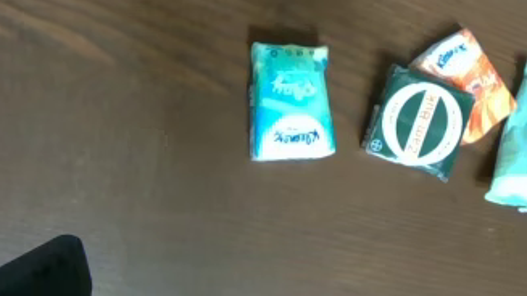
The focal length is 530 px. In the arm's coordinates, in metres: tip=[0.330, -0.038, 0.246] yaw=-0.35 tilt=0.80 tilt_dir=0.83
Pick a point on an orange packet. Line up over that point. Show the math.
Orange packet: pixel (453, 61)
Going straight down, the gripper lands at: (184, 235)
Gap right in the image ≈ 0.179 m
Gap up in the image ≈ 0.125 m
Image right, in the arm's axes = (cos(yaw), sin(yaw)) = (cos(-0.35), sin(-0.35)) = (0.939, -0.343)
Image up, in the arm's axes = (-sin(yaw), cos(yaw)) = (0.343, 0.939)
Move = gap right × image right + gap up × image up = 0.179 × (0.939, -0.343) + 0.125 × (0.343, 0.939) = (0.211, 0.056) m
Goal = tip + move = (0.330, -0.038) + (0.211, 0.056) = (0.541, 0.018) m
Length of the move = √(0.211² + 0.056²) = 0.218 m
Lined up before the move (within 0.02 m)? 0.218 ≥ 0.02, so no
